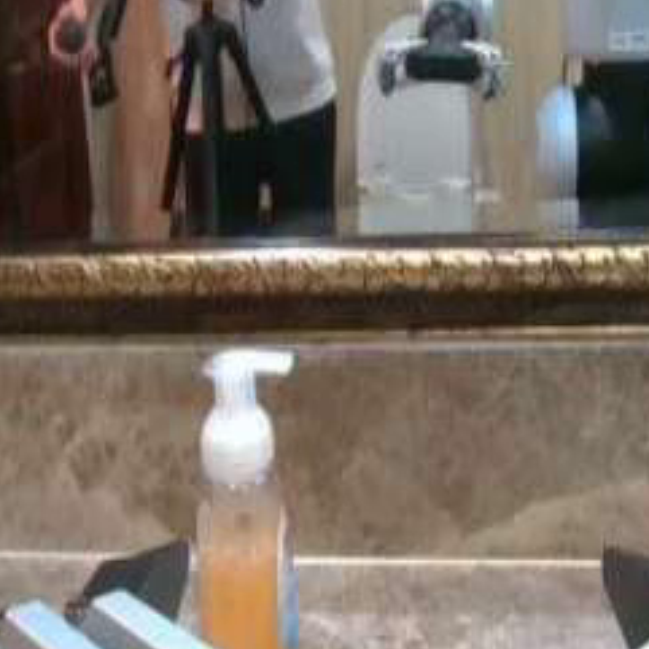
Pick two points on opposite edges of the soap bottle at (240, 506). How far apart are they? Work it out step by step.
Real size ≈ 4.8 cm
Edges: (200, 506), (284, 506)
Size in the image = 284 - 200 = 84 px
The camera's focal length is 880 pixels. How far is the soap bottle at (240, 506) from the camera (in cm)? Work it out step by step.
Depth = focal length × real size / size in the image = 880 × 4.8 / 84 = 50.3 cm
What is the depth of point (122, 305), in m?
0.575
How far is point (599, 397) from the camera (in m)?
0.584
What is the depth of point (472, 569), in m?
0.610
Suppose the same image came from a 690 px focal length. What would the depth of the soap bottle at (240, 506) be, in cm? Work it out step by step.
Depth = focal length × real size / size in the image = 690 × 4.8 / 84 = 39.4 cm
